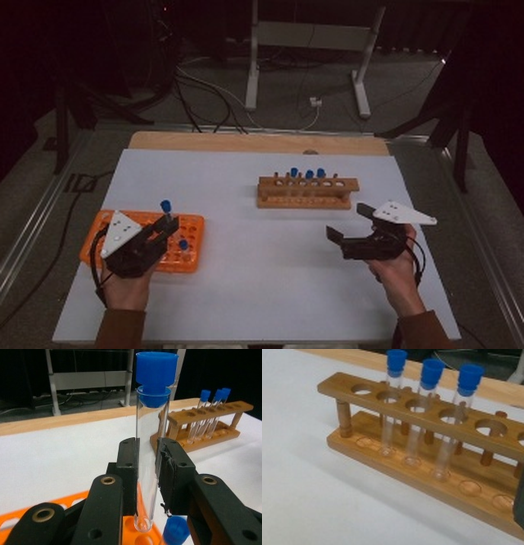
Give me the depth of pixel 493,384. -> Roughly 48.1 centimeters.
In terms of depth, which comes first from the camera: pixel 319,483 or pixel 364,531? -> Pixel 364,531 is closer to the camera.
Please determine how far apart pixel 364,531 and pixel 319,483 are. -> Straight line: 7.5 centimeters.
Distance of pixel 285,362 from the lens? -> Roughly 51.8 centimeters from the viewpoint.
